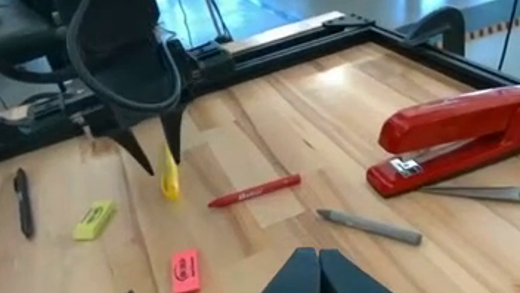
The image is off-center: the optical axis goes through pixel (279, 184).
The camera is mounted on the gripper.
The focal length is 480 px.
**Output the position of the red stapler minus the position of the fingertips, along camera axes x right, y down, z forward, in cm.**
[13.4, -5.8, 28.4]

